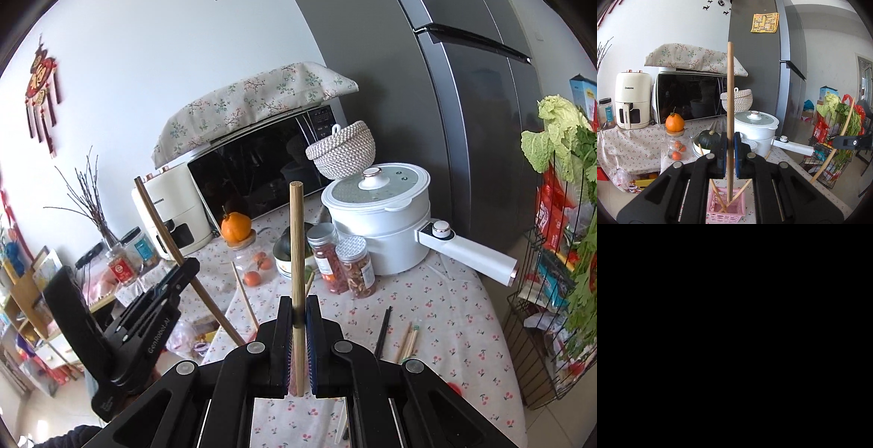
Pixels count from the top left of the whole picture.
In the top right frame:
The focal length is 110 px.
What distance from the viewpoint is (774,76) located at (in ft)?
2.046

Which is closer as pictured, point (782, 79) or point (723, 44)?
point (782, 79)

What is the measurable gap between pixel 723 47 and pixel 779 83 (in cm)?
64.9

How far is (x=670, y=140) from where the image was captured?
1.188 feet

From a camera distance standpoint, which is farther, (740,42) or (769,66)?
(740,42)

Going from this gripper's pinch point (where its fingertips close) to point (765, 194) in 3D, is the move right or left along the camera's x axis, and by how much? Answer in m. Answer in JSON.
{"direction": "right", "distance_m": 0.019}

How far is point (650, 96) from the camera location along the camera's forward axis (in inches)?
18.47

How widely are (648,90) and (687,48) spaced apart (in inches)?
11.83

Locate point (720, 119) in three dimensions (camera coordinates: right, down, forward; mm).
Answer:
(-68, 76, 726)

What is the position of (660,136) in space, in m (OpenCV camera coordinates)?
(-0.373, 0.150, 0.462)

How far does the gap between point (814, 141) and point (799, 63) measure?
2.143ft

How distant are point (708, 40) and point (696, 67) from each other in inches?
20.47

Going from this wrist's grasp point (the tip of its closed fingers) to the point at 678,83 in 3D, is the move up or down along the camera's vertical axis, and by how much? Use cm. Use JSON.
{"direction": "up", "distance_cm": 15.4}

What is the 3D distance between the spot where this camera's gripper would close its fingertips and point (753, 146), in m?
0.257

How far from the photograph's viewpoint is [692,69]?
0.474 metres

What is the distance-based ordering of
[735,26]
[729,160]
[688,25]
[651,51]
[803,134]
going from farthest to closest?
[803,134]
[735,26]
[688,25]
[651,51]
[729,160]

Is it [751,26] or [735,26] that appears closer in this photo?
[751,26]

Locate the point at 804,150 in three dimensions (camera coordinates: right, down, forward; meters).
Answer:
(0.310, 0.175, 0.340)

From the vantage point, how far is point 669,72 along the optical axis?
40.5 cm

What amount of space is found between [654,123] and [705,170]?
0.585m

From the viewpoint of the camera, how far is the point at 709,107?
60.8 cm

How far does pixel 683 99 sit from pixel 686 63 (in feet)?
0.581

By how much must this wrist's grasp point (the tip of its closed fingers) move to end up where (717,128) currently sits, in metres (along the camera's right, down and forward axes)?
(-0.085, 0.102, 0.582)

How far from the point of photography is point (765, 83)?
26.87 inches

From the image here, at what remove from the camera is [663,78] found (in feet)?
1.287

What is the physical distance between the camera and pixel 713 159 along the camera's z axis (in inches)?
2.91

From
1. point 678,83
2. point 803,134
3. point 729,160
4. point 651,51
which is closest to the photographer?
point 729,160
